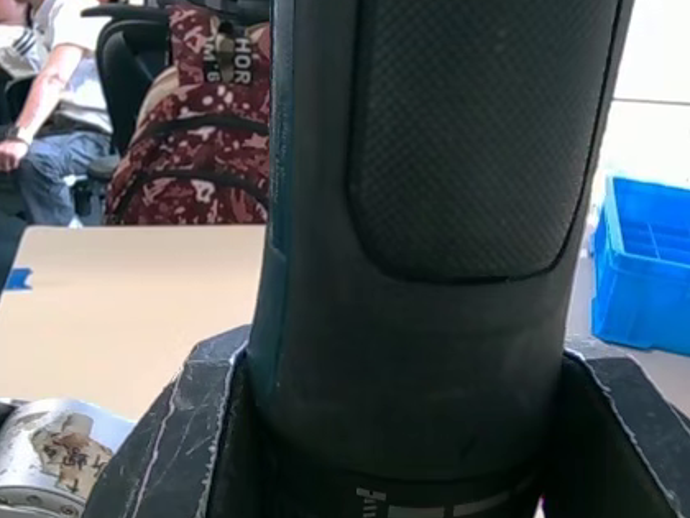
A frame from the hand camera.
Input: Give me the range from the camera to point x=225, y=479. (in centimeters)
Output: I'd estimate 6.3 cm.
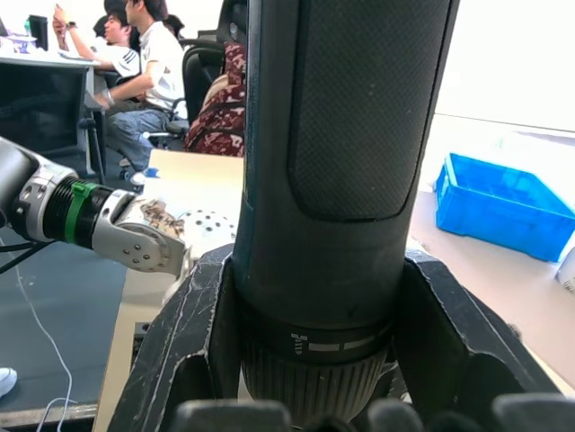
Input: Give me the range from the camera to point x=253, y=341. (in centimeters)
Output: I'd estimate 7.7 cm.
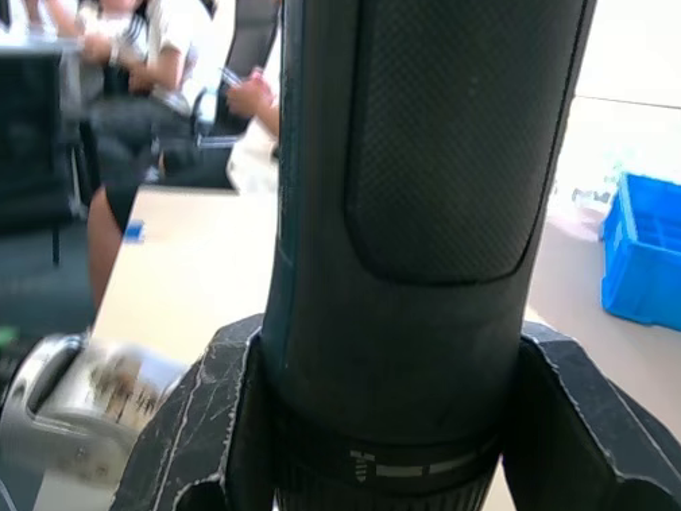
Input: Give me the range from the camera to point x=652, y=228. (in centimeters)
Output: I'd estimate 66.4 cm.
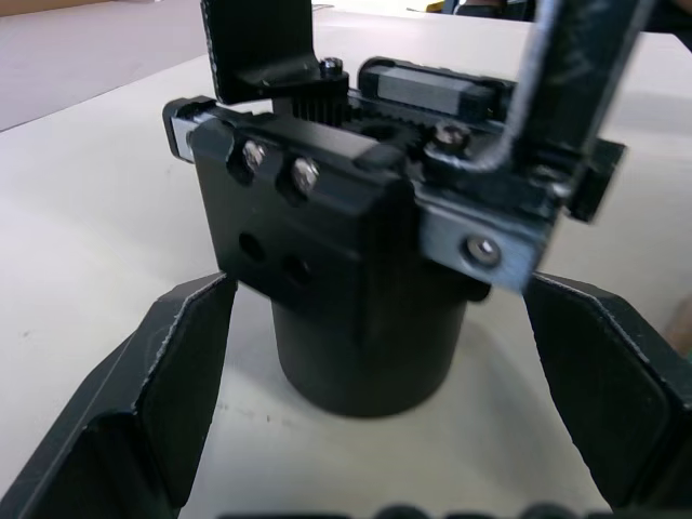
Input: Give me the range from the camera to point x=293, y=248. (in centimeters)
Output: I'd estimate 7.0 cm.
